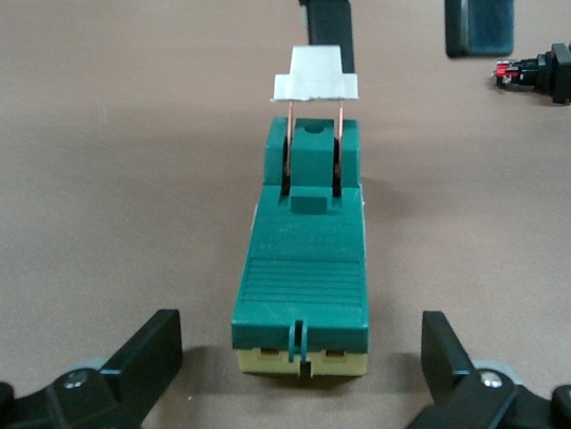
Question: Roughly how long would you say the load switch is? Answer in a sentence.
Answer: At its longest, the load switch measures roughly 108 millimeters.

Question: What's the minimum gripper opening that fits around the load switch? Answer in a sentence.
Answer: The load switch has a width of 42 millimeters.

